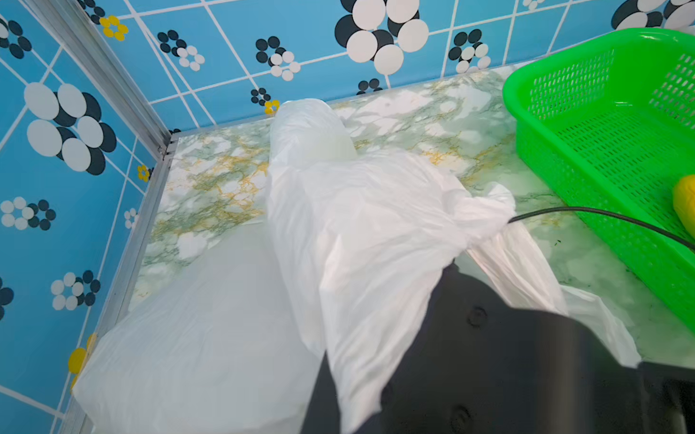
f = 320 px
Estimate how far from the lens the spot at (570, 160) is.
A: 13.2 inches B: 26.4 inches
-> A
What is the distance between the camera and the spot at (628, 18)?
A: 5.7 inches B: 11.2 inches C: 43.5 inches D: 22.1 inches
-> D
From this vantage point, how far off is the spot at (260, 87)?
A: 22.7 inches B: 15.4 inches C: 33.4 inches
-> A
I'd like the distance from the camera to the spot at (36, 101).
A: 27.6 inches B: 15.7 inches C: 48.6 inches
-> B
What's the depth to the spot at (585, 63)?
A: 108.3 inches B: 58.2 inches C: 31.2 inches D: 16.8 inches
-> D
So is the spot at (610, 42) further from the camera than 40 inches, would you say?
A: Yes B: No
-> B
Find the distance between the spot at (71, 210) and the camera.
A: 9.9 inches B: 17.3 inches C: 5.6 inches D: 3.2 inches
-> B
